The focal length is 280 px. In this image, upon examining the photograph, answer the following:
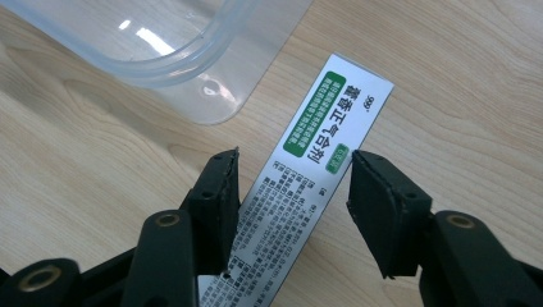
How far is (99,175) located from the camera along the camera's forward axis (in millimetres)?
200

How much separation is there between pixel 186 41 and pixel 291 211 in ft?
0.558

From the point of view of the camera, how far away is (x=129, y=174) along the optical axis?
20.0 centimetres

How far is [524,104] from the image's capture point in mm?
196

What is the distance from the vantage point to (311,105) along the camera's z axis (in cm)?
10.6

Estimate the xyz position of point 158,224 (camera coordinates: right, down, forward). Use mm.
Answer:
(-26, 17, 65)

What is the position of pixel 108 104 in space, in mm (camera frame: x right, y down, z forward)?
(-122, -37, 207)

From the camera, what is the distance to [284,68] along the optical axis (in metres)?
0.207

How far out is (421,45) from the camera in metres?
0.205

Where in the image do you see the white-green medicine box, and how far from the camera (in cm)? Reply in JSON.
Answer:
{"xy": [320, 166], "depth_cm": 10.2}

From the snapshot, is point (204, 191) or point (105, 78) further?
point (105, 78)

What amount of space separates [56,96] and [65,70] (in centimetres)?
2.1

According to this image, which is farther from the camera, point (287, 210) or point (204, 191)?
point (287, 210)

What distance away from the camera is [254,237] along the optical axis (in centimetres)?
9.9

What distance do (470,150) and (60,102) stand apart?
301 mm

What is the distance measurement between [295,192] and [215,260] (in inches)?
1.54

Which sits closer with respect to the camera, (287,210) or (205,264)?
(205,264)

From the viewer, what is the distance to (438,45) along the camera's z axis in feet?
0.672
